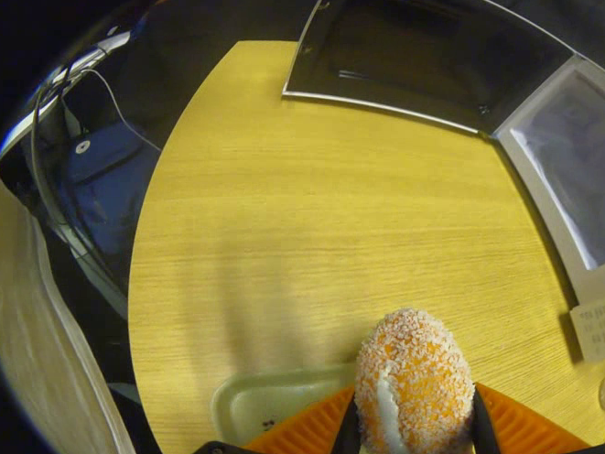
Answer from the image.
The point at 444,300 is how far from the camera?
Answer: 9.1 inches
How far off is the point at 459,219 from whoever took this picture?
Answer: 11.4 inches
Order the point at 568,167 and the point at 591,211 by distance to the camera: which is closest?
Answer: the point at 591,211
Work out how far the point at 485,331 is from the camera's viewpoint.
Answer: 8.4 inches
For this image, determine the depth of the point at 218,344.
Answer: 7.7 inches
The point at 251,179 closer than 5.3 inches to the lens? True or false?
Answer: false
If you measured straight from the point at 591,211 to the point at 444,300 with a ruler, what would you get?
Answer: 10.1 inches
